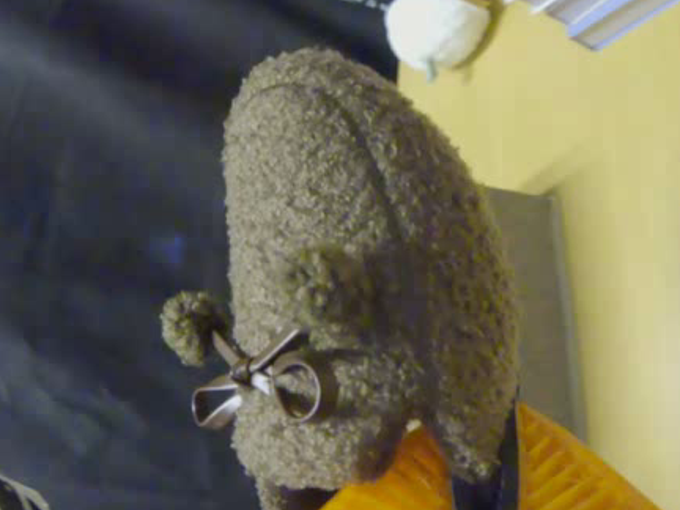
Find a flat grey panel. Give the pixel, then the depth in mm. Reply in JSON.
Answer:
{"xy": [540, 295], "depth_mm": 370}

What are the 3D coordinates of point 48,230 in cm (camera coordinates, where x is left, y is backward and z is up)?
(45.5, -69.9, 3.1)

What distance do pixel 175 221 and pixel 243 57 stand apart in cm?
34.8

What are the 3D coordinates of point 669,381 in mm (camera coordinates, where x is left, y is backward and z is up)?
(-217, -291, -106)

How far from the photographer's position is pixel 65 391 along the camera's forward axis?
67.4 centimetres

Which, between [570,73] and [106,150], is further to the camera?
[106,150]

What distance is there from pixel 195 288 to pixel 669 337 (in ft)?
2.128

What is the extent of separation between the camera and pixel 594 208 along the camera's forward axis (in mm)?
375

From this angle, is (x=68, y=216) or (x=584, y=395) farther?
(x=68, y=216)

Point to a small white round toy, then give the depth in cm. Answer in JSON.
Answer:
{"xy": [435, 14], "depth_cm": 53.2}

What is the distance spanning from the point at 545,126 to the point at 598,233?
14.4 cm

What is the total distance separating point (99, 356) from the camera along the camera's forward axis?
27.67 inches

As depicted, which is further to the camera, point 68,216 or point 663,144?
point 68,216

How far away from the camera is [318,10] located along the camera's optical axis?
0.909 m

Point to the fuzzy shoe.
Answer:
(359, 263)

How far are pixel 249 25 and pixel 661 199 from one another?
0.799 meters

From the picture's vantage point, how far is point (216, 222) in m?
0.796

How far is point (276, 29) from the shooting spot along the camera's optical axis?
87.2 centimetres

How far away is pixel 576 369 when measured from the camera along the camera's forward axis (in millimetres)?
366

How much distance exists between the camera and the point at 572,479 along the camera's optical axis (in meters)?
0.096

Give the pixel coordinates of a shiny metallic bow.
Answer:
(262,381)
